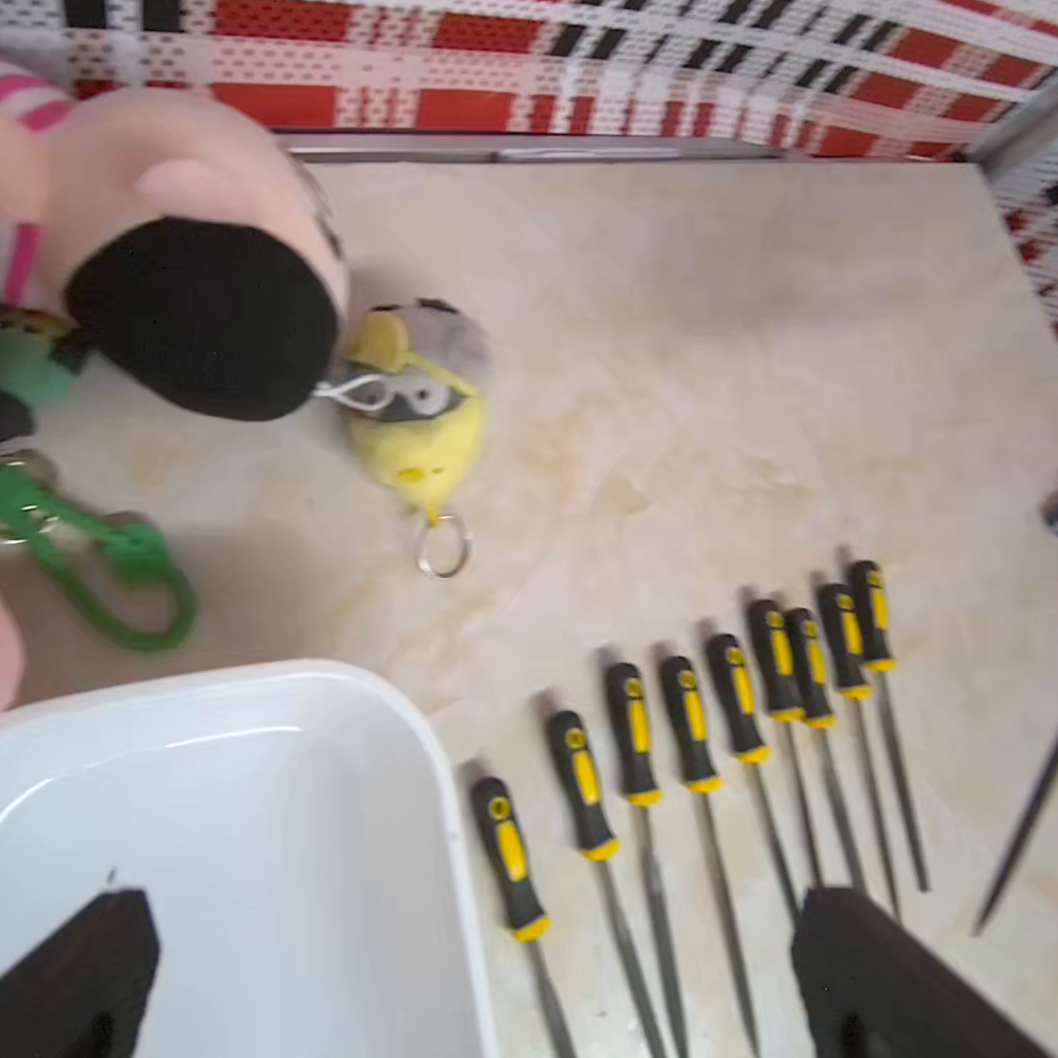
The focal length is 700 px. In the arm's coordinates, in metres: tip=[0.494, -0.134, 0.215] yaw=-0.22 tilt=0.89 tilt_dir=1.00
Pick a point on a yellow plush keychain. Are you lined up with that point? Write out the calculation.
Yellow plush keychain: at (417, 356)
Where the gripper would land if lowered straight down: (273, 846)
Offset right in the image ~ 0.035 m
Offset up in the image ~ 0.177 m
Image right, in the arm's axes = (cos(yaw), sin(yaw)) = (cos(-0.22), sin(-0.22)) = (0.976, -0.218)
Image up, in the arm's axes = (-sin(yaw), cos(yaw)) = (0.218, 0.976)
Move = offset right * image right + offset up * image up = 0.035 * (0.976, -0.218) + 0.177 * (0.218, 0.976) = (0.073, 0.165) m
New position = tip + move = (0.494, -0.134) + (0.073, 0.165) = (0.567, 0.031) m
Length of the move = sqrt(0.073**2 + 0.165**2) = 0.180 m
Lined up (within 0.02 m)? 0.180 >= 0.02, so no
